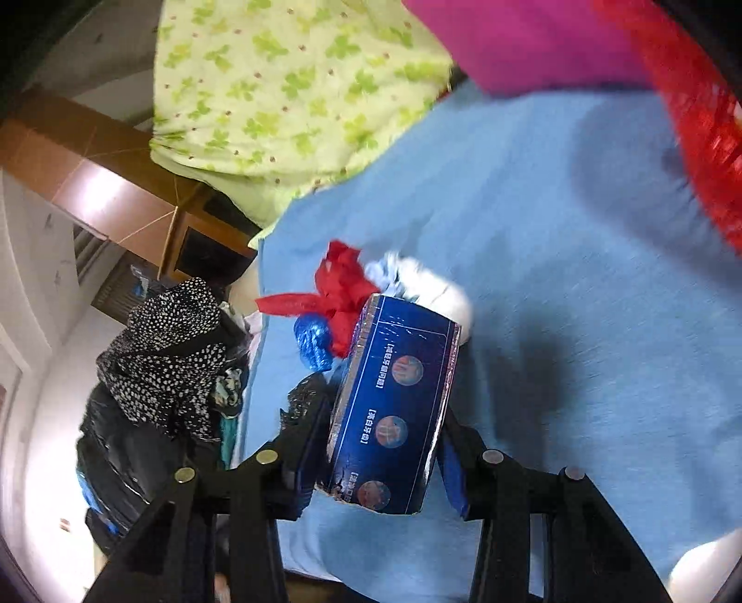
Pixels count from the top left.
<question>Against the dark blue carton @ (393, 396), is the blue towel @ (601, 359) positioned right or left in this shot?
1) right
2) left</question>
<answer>1</answer>
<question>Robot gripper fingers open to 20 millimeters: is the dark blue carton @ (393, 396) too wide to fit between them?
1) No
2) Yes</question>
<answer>2</answer>
